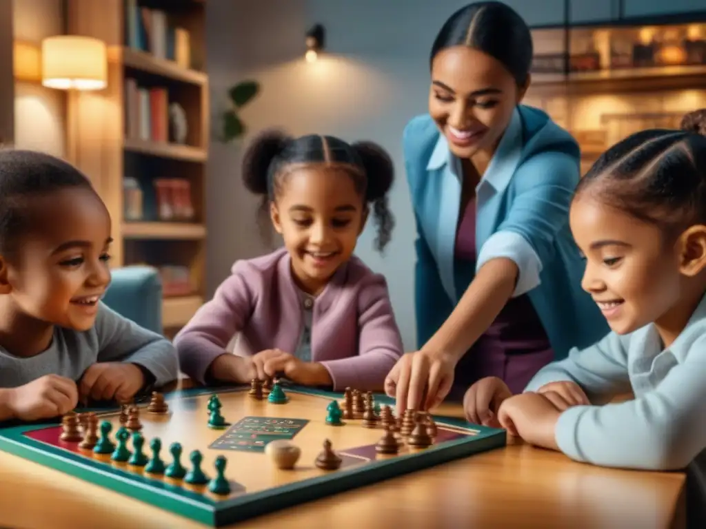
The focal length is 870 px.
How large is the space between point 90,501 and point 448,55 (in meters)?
0.96

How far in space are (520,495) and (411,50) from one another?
4288mm

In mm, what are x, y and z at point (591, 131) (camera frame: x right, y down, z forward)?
(1178, -658, 4293)

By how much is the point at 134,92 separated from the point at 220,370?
9.80 ft

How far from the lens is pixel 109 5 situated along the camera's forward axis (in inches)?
154

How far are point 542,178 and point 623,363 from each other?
0.45 m

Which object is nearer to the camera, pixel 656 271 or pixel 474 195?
pixel 656 271

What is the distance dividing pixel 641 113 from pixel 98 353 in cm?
354

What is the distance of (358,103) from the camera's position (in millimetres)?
4910

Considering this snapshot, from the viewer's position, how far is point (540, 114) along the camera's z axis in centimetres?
156

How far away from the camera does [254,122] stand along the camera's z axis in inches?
204

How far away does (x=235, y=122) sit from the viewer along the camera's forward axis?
17.0ft

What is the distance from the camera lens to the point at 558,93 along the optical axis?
173 inches

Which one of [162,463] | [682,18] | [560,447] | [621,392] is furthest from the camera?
[682,18]

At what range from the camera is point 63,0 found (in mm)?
4035

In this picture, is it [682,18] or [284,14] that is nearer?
[682,18]

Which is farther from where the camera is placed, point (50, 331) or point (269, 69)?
point (269, 69)

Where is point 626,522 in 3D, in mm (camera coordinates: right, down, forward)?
(206, 195, 656)

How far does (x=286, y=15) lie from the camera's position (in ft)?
16.8

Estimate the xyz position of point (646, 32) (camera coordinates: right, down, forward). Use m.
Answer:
(1.44, -1.14, 4.27)

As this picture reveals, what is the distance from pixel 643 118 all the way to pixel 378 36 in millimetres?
1528

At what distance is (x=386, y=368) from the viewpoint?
1.37 metres

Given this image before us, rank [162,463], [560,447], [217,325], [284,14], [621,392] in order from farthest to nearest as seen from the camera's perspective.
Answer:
[284,14]
[217,325]
[621,392]
[560,447]
[162,463]
